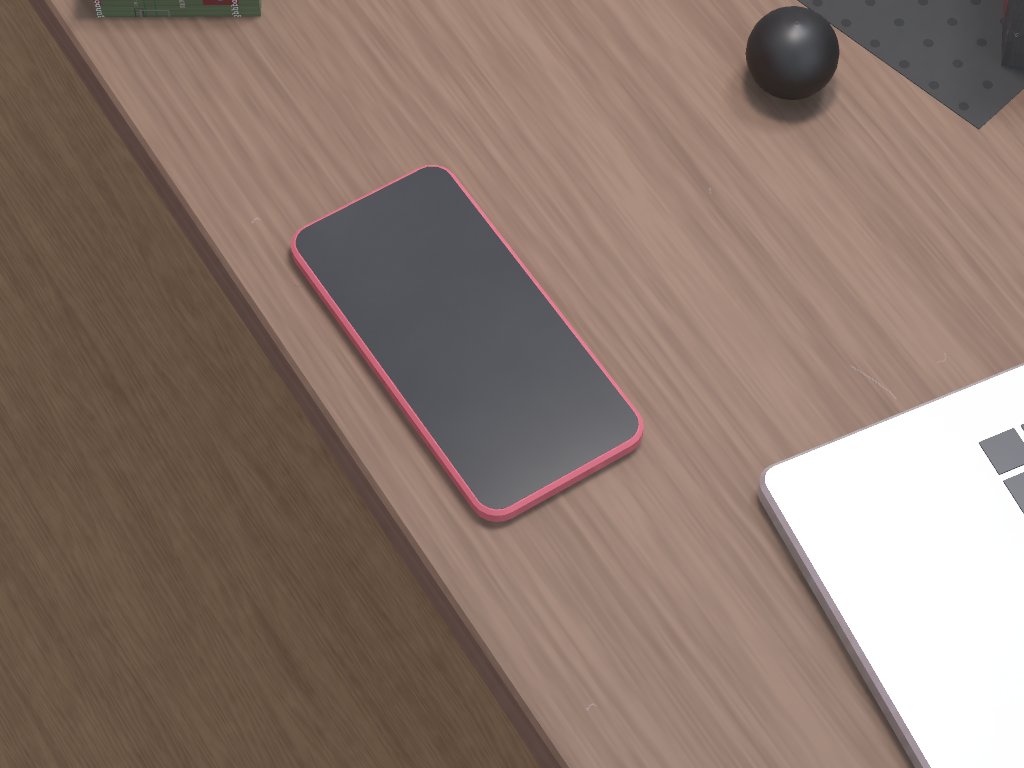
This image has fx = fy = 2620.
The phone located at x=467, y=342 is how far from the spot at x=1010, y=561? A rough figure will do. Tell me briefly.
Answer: Approximately 231 mm.
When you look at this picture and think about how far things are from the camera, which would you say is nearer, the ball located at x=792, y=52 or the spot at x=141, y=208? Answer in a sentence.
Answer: It's the ball located at x=792, y=52.
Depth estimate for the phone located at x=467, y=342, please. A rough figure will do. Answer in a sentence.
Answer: It's about 1056 mm away.
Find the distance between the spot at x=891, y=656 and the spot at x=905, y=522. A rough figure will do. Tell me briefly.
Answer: roughly 58 mm
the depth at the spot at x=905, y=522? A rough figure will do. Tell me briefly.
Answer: Somewhere near 1010 mm.
